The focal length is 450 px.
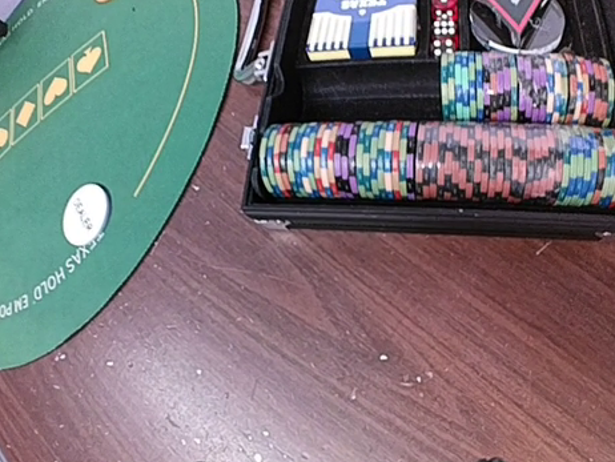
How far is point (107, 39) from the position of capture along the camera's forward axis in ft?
1.23

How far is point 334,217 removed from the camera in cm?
22.1

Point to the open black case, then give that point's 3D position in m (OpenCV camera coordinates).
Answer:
[439, 219], at (0.061, -0.006, 0.203)

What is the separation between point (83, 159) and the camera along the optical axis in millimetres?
334

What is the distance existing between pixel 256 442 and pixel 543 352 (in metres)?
0.16

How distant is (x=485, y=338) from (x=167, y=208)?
211 mm

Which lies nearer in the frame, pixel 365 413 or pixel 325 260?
pixel 365 413

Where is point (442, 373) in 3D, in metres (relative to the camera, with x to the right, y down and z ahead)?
(0.067, 0.071, 0.212)

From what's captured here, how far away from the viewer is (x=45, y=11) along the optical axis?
0.45 metres

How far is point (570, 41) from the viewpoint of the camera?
22.2 centimetres

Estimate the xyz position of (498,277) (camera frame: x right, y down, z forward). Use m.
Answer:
(0.097, 0.024, 0.216)

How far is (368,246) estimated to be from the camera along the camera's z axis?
0.24 meters

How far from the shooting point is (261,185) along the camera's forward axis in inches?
9.21

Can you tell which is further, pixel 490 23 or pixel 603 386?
pixel 490 23

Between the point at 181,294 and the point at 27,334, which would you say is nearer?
the point at 181,294

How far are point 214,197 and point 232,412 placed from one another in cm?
13.1

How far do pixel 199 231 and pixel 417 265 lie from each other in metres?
0.14

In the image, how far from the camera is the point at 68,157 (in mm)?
342
